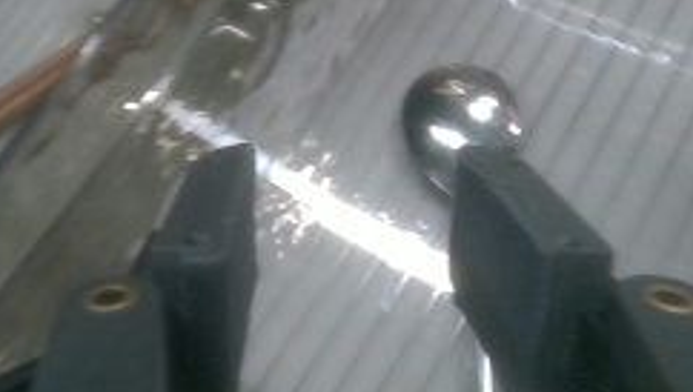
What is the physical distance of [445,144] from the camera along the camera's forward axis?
204 millimetres

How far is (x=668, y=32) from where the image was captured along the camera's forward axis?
21.5cm

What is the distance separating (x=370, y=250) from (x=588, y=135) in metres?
0.079

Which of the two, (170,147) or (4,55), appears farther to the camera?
(4,55)

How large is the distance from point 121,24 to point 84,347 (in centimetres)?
11.4

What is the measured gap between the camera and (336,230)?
20.4 centimetres

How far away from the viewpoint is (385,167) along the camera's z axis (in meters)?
0.210

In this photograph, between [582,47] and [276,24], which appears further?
[582,47]

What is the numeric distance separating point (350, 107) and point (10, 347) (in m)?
0.130

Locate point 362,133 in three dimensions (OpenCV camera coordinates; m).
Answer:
(0.005, -0.022, 0.215)

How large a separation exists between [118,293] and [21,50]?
22.2cm

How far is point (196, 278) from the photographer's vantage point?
0.072 m

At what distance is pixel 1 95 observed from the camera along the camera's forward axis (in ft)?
0.757

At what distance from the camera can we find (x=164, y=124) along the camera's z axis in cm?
16.1

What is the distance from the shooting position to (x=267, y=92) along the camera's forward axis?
0.197m

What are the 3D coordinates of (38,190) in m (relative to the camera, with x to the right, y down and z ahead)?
(-0.077, -0.001, 0.150)

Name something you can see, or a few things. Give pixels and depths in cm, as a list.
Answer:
- metal spoon (462, 118): 20.7 cm

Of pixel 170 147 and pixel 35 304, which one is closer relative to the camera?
pixel 35 304
